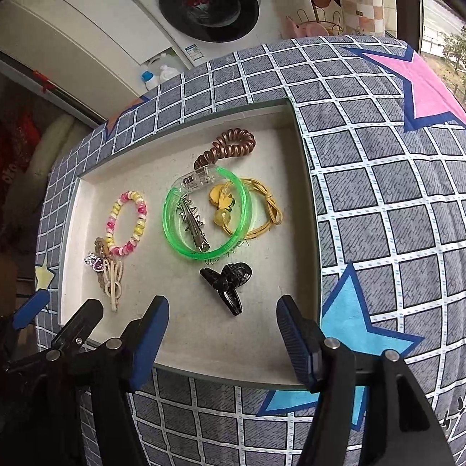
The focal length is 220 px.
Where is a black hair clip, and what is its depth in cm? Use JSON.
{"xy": [234, 275], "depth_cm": 15.2}
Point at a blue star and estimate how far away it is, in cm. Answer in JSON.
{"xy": [346, 321], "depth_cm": 13.0}
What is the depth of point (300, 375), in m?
0.072
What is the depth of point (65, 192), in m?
0.339
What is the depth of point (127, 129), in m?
0.283
